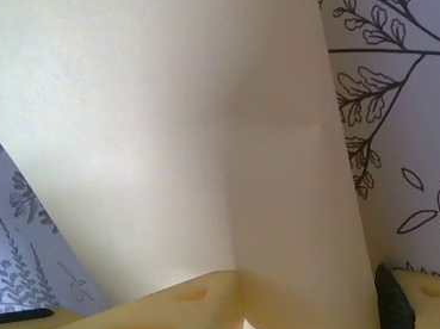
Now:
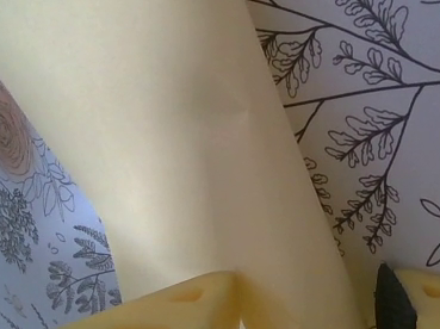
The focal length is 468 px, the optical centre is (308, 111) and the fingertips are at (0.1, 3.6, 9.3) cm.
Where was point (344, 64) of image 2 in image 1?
[344, 18]
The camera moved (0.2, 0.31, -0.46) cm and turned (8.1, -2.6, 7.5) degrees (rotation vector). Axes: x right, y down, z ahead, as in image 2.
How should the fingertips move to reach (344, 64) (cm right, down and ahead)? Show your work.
Same point in image 1: (344, 18)
Lens distortion: small
Without the rotation = (344, 18) rotated by (-8.1, 2.6, -7.5) degrees = (357, 80)
Disparity in y = 80 - 64 = 16 px
Pixels from centre = 80 - 111 = -31 px
Depth = (focal length * move down - pixels from centre * move ahead) / disparity = (468 * 0.31 - (-31) * (-0.46)) / 16 = (145.08 - 14.26) / 16 = 130.82 / 16 = 8.2 cm
Right of the camera = (x - centre x) * depth / focal length = (344 - 308) * 8.2 / 468 = 0.6 cm
Down from the camera = (y - centre y) * depth / focal length = (64 - 111) * 8.2 / 468 = -0.8 cm
From the fingertips = (right, down, depth) - fingertips = (0.6, -0.8, 8.2) - (0.1, 3.6, 9.3) = (0.5, -4.4, -1.1) cm
Between the fingers? no
